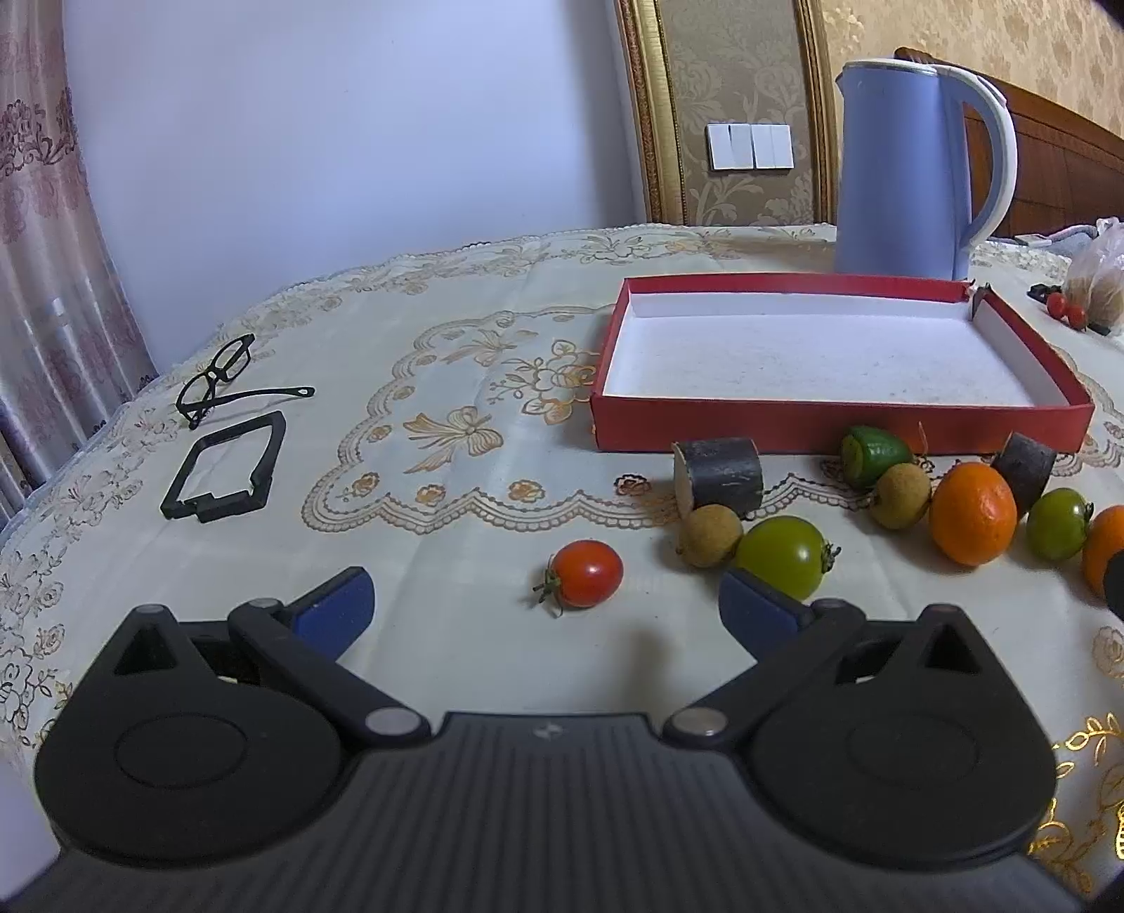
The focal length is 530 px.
Prompt: For a viewer looking at a mirror reflection of this photo, which item sits on the left-hand side, the red cherry tomato at (585, 573) or the green tomato at (785, 557)?
Response: the green tomato

Prompt: To reach the red cherry tomato at (585, 573) starting at the green tomato at (785, 557), which would be the wrong way to move in the image, left or right?
Response: right

